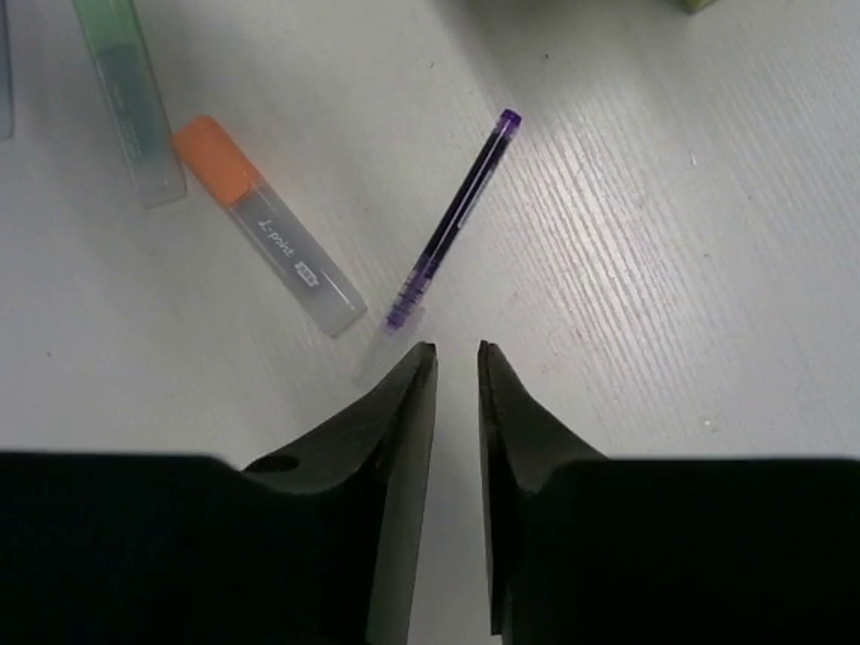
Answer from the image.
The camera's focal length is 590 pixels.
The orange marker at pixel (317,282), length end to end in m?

0.115 metres.

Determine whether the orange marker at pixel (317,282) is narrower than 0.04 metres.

Yes.

